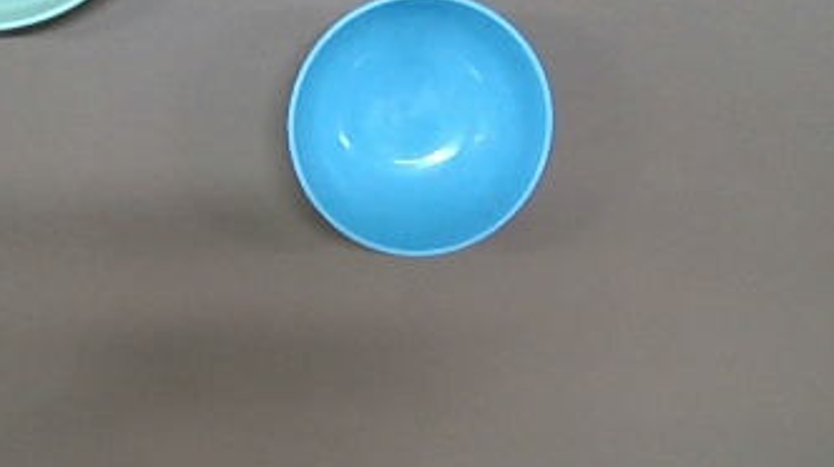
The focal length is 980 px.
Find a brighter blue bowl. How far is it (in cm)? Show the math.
Pixel: (423, 106)
Opposite edges: (290, 124), (551, 124)
Size in pixels = 551 - 290 = 261 px
Actual size ≈ 13.4 cm
Distance = focal length × actual size / size in pixels = 980 × 13.4 / 261 = 50.3 cm
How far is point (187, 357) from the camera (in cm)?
56.0
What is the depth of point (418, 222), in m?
0.52
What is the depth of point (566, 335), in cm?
57.1
